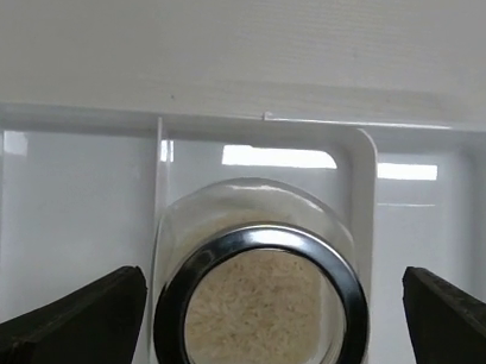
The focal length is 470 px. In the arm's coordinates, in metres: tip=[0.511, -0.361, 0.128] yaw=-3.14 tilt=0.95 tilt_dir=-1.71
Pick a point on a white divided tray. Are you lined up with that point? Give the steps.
White divided tray: pixel (32, 200)
Going straight down, the gripper lands at: (246, 266)
Gap right in the image ≈ -0.104 m
Gap up in the image ≈ 0.033 m
Image right, in the arm's axes = (cos(yaw), sin(yaw)) = (cos(-3.14), sin(-3.14)) = (-1.000, -0.002)
Image up, in the arm's axes = (-sin(yaw), cos(yaw)) = (0.002, -1.000)
Move = gap right × image right + gap up × image up = -0.104 × (-1.000, -0.002) + 0.033 × (0.002, -1.000) = (0.104, -0.033) m
New position = tip + move = (0.511, -0.361) + (0.104, -0.033) = (0.615, -0.394) m
Distance to move = √(0.104² + (-0.033)²) = 0.109 m
Lined up (within 0.02 m)? 0.109 ≥ 0.02, so no
